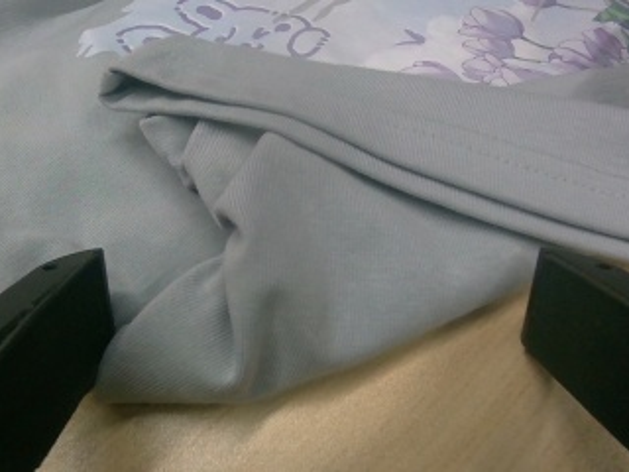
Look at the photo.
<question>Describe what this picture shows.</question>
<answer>A crumpled grey garment with a printed design lies on a light wood-look surface, between the two dark fingers of a gripper.</answer>
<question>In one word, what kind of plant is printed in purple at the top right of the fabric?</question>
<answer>Flowers</answer>
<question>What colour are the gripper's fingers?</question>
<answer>Black</answer>
<question>Do you think pixel (590, 85) or pixel (348, 374) is closer to the camera?</question>
<answer>The nearer one is pixel (348, 374).</answer>
<question>Estimate the distance from the camera to the T-shirt at (301, 244).</question>
<answer>About 8 centimeters.</answer>
<question>What's the range from the camera to pixel (209, 343)?</question>
<answer>Its depth is about 7 centimeters.</answer>
